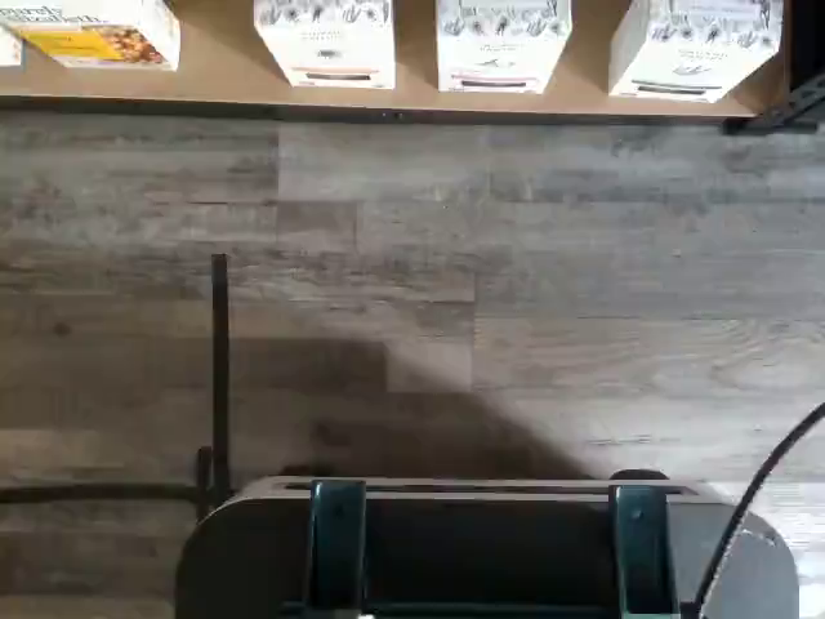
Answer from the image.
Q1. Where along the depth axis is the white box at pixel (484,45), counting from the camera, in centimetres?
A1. 72.9

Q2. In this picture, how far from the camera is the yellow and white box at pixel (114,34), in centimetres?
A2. 80.3

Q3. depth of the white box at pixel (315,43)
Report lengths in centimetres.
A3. 75.8

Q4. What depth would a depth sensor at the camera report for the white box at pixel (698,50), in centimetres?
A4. 71.9

